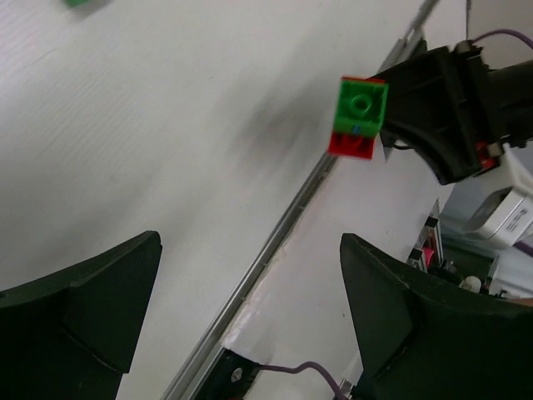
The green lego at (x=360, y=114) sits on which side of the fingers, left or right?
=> right
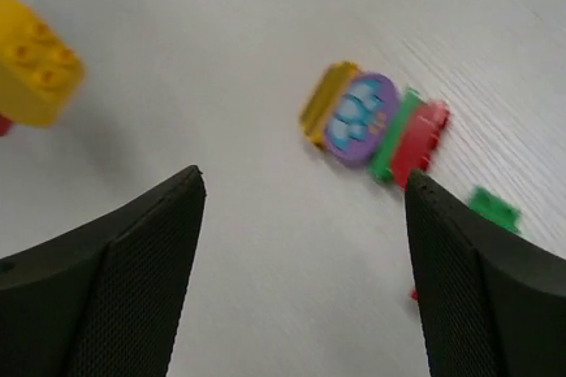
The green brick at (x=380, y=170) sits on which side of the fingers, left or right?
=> right
